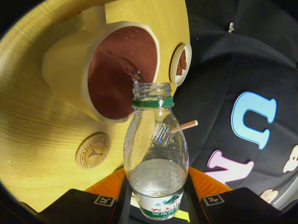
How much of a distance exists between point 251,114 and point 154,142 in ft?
2.21

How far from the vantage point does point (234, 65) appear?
1.979 ft

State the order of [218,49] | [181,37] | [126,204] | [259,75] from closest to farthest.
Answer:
[126,204] < [181,37] < [259,75] < [218,49]

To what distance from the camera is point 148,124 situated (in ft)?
0.29

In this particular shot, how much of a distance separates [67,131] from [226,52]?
0.96 metres

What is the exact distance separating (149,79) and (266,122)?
2.369ft

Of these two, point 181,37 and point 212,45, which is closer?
point 181,37

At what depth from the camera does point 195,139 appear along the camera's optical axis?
56.4cm

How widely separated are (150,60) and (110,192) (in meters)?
0.14

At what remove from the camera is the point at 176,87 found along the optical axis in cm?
66.4

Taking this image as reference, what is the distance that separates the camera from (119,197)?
7.4cm

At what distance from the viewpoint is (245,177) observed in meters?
0.42

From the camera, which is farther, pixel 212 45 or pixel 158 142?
pixel 212 45

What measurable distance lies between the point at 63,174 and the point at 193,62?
0.87 metres

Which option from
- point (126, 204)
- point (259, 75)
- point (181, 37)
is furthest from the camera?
point (259, 75)

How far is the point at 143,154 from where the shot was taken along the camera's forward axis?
0.09 m

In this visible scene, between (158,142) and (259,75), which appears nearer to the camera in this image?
(158,142)

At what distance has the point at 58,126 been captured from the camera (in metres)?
0.15

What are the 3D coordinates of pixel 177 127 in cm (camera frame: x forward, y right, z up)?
(9.3, 2.1, -1.3)

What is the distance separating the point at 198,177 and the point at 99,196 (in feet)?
0.30

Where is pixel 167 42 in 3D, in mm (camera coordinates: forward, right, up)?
(351, 54, 269)

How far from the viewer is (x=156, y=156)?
0.09 m

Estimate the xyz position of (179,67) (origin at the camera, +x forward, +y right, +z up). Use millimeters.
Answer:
(505, 130, 228)
